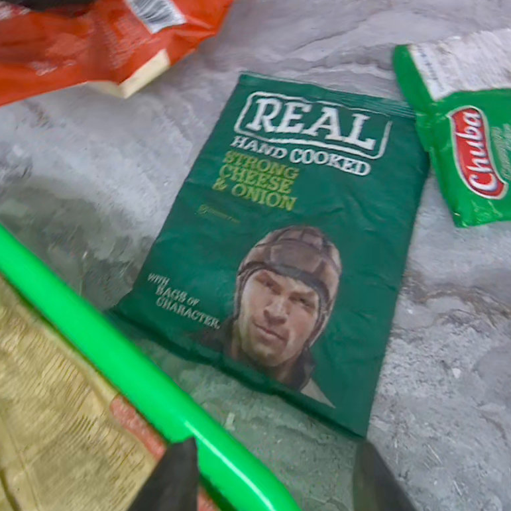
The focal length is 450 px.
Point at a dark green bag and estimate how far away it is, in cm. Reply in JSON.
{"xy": [266, 289], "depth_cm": 32.7}
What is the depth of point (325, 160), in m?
0.372
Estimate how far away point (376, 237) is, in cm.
33.9
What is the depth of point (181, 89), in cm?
45.8
